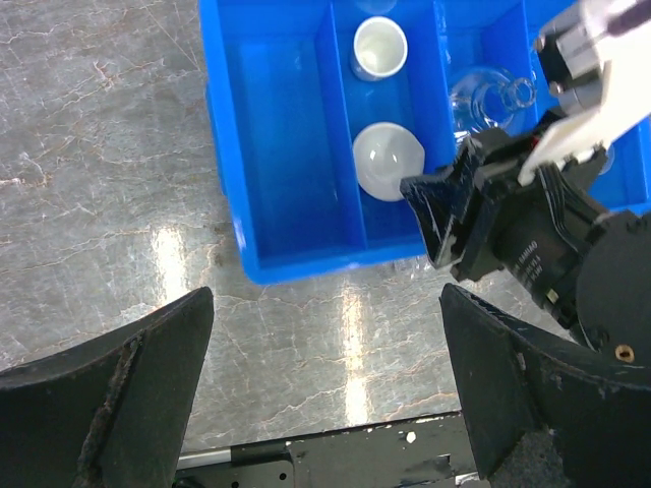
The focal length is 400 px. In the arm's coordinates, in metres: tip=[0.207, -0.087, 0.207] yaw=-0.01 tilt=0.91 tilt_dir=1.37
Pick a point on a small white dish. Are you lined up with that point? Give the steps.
Small white dish: at (378, 58)
Spot straight below the gripper: (284, 274)
Gap right in the image ≈ 0.088 m
Gap up in the image ≈ 0.180 m
Image right, in the arm's axes = (cos(yaw), sin(yaw)) = (cos(-0.01), sin(-0.01)) = (1.000, -0.010)
Image up, in the arm's axes = (-sin(yaw), cos(yaw)) = (0.010, 1.000)
Move = gap right × image right + gap up × image up = 0.088 × (1.000, -0.010) + 0.180 × (0.010, 1.000) = (0.090, 0.179) m
Goal = tip + move = (0.207, -0.087) + (0.090, 0.179) = (0.297, 0.092) m
Length of the move = √(0.090² + 0.179²) = 0.200 m
Lined up (within 0.02 m)? 0.200 ≥ 0.02, so no
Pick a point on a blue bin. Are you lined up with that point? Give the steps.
Blue bin: at (290, 107)
Spot straight below the gripper: (284, 274)
Gap right in the image ≈ 0.014 m
Gap up in the image ≈ 0.137 m
Image right, in the arm's axes = (cos(yaw), sin(yaw)) = (cos(-0.01), sin(-0.01)) = (1.000, -0.010)
Image up, in the arm's axes = (-sin(yaw), cos(yaw)) = (0.010, 1.000)
Move = gap right × image right + gap up × image up = 0.014 × (1.000, -0.010) + 0.137 × (0.010, 1.000) = (0.015, 0.137) m
Goal = tip + move = (0.207, -0.087) + (0.015, 0.137) = (0.222, 0.050) m
Length of the move = √(0.015² + 0.137²) = 0.138 m
Lined up (within 0.02 m)? 0.138 ≥ 0.02, so no
